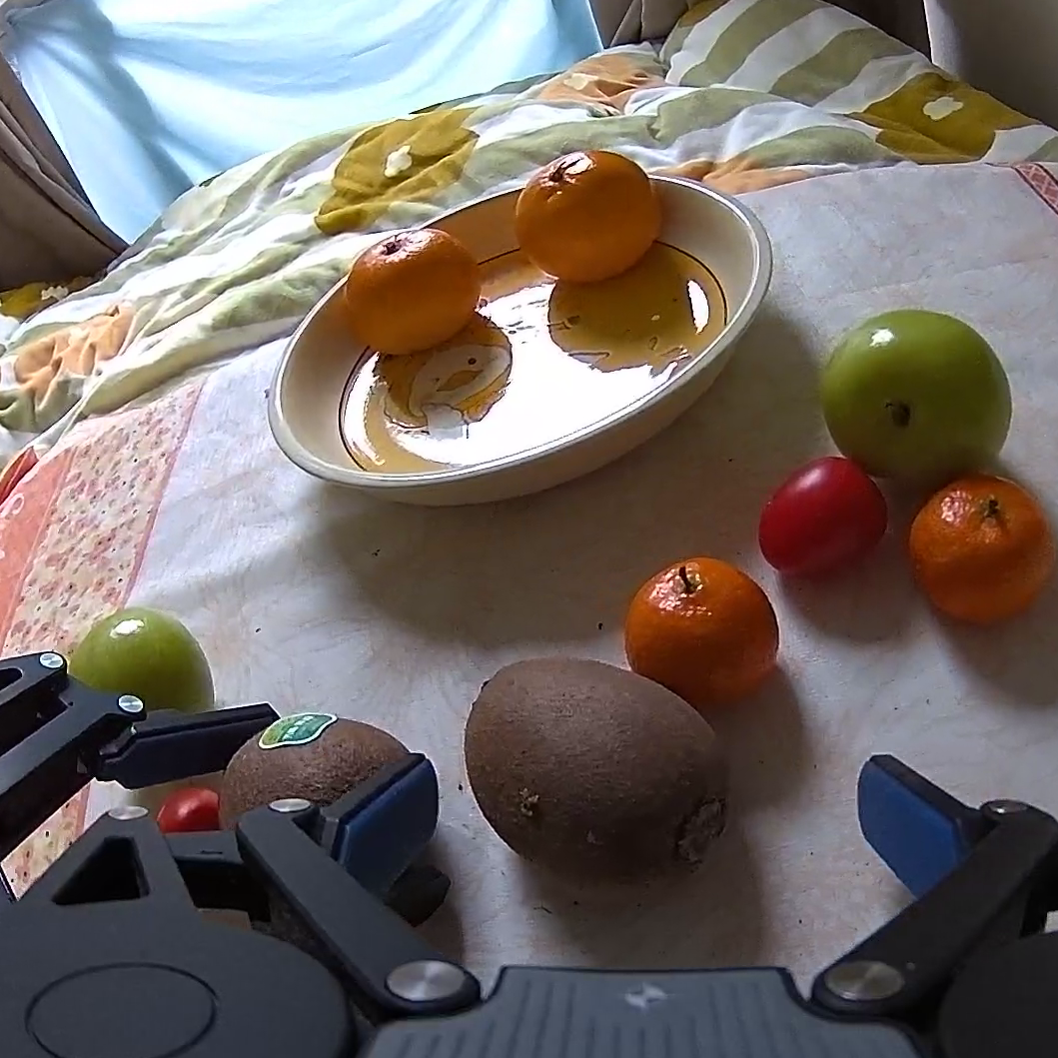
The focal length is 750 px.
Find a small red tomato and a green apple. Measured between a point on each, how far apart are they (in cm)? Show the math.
Small red tomato: at (822, 517), depth ≈ 19.0 cm
Green apple: at (911, 387), depth ≈ 18.2 cm
Difference in the image plane ≈ 4.1 cm
Depth difference = 19.0 - 18.2 = 0.8 cm
Total distance = sqrt(difference in the image plane^2 + depth difference^2) = sqrt(4.1^2 + 0.8^2) = 4.2 cm
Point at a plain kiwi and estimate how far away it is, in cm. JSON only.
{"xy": [594, 769], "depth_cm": 14.8}
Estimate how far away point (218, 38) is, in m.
1.00
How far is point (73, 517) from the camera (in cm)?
32.1
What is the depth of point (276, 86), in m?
1.13
